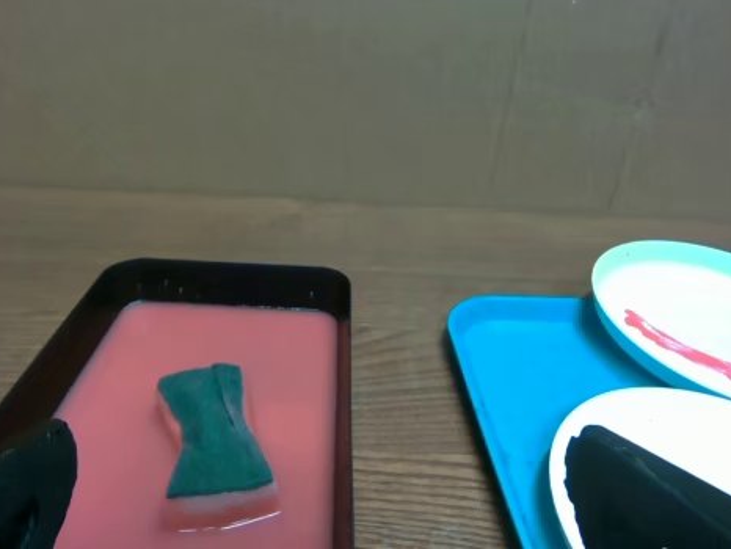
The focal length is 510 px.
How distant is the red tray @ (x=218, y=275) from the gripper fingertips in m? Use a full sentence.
Distance from the claw tips to the red tray @ (x=218, y=275) is estimated at 0.316 m.

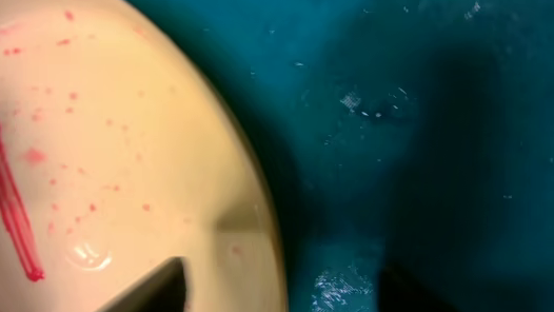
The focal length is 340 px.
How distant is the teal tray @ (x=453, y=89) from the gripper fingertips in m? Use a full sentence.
Distance from the claw tips to the teal tray @ (x=453, y=89) is estimated at 0.066 m.

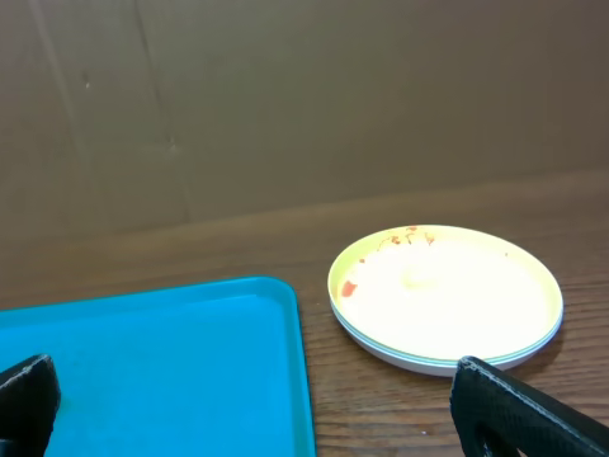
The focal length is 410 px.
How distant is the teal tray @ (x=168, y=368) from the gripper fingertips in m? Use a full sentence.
Distance from the claw tips to the teal tray @ (x=168, y=368) is estimated at 0.289 m.

